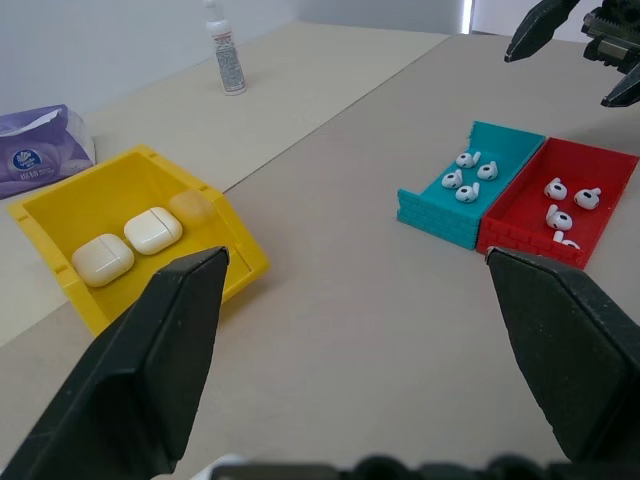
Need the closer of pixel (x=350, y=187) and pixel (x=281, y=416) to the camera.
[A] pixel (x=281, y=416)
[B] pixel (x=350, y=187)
[A] pixel (x=281, y=416)

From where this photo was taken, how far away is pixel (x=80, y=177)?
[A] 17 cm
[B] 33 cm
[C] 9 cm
[B] 33 cm

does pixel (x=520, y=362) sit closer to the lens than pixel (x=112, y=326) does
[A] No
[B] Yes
[A] No

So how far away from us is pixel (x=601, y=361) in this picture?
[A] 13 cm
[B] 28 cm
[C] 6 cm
[C] 6 cm

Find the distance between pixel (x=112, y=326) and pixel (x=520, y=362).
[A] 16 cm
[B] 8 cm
[B] 8 cm

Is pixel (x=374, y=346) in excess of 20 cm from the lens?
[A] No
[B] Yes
[B] Yes

